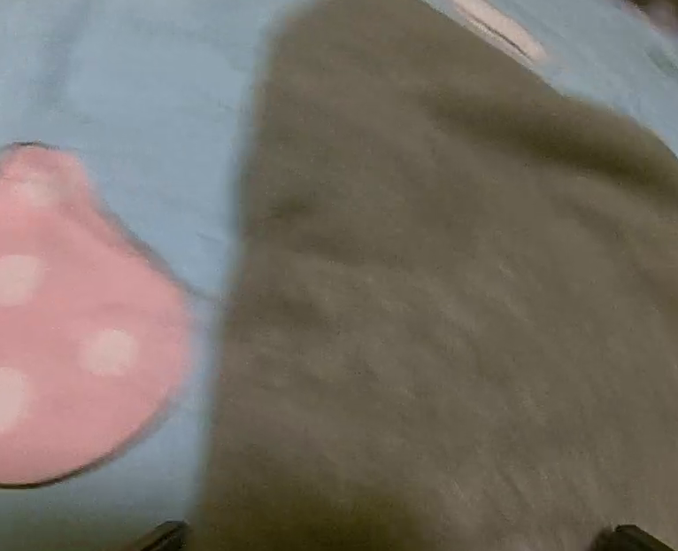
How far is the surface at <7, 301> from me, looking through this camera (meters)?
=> 0.151 m.
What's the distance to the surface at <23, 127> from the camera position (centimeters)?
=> 18.1 cm.
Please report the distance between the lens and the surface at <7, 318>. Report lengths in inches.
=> 5.9 in.
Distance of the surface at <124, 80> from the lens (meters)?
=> 0.206 m.
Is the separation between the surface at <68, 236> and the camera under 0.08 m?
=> Nope.
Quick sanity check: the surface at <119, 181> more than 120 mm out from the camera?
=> Yep.
